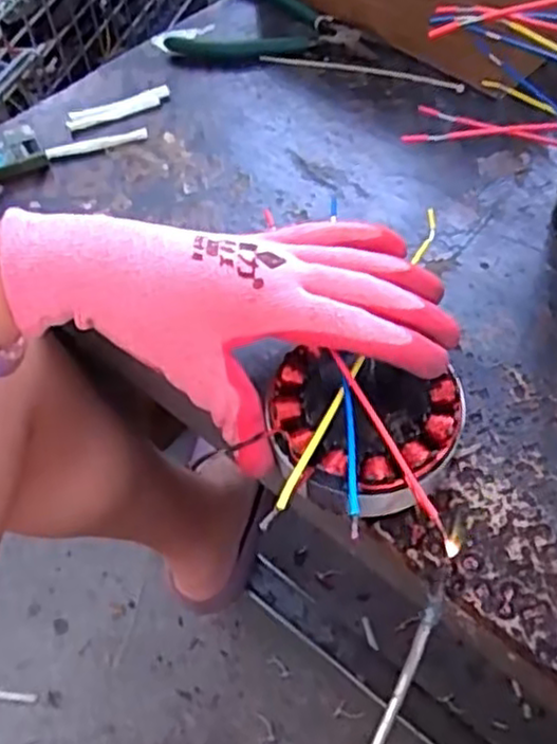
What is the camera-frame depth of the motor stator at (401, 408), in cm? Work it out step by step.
Opposite edges: (266, 420), (465, 420)
Actual span across the line of sight ≈ 8.9 cm
Span in the image = 465 - 266 = 199 px
Focal length ≈ 750 px
Depth = focal length × actual span / span in the image = 750 × 8.9 / 199 = 33.5 cm
